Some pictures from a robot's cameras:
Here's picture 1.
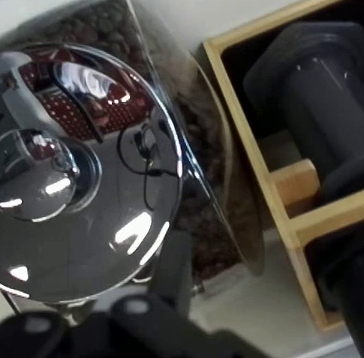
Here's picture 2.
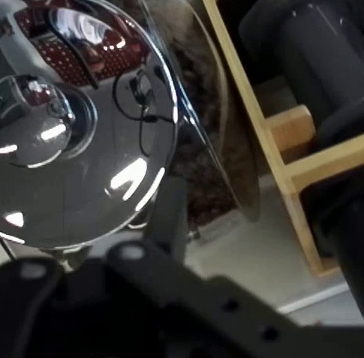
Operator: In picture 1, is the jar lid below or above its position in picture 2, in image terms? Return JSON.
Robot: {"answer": "below"}
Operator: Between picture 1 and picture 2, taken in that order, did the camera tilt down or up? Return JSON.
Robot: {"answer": "down"}
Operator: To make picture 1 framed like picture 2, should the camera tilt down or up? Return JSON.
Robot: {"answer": "down"}
